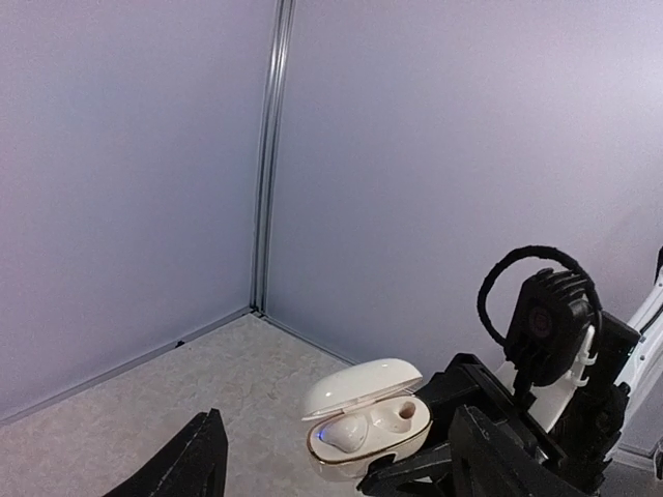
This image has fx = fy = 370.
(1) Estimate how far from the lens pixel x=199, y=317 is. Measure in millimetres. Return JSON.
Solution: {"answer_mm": 796}
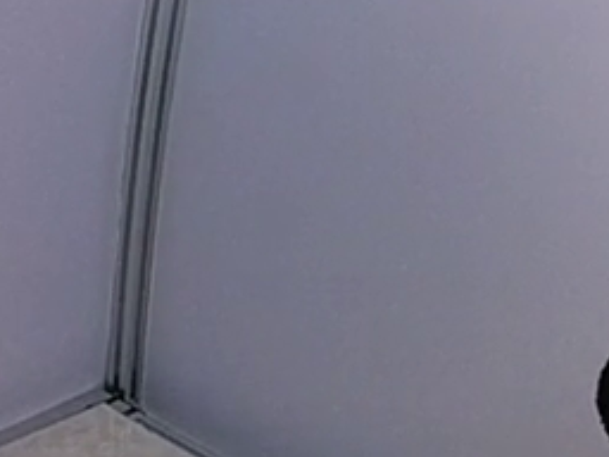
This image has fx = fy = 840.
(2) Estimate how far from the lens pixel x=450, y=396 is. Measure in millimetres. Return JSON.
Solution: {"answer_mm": 733}
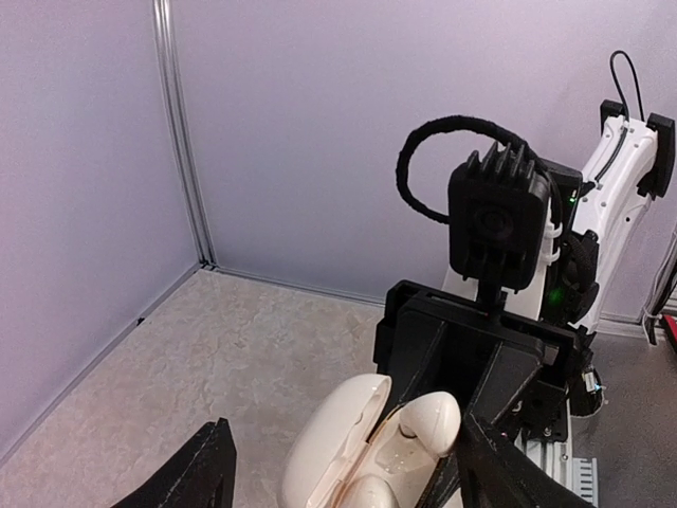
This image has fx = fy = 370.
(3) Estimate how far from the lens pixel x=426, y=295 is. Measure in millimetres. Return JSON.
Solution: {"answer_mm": 181}
